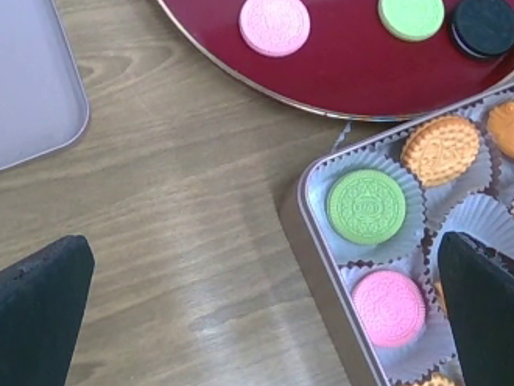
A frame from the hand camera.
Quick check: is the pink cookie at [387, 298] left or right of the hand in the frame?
right
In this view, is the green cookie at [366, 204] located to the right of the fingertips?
yes
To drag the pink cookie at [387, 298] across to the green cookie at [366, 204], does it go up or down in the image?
up
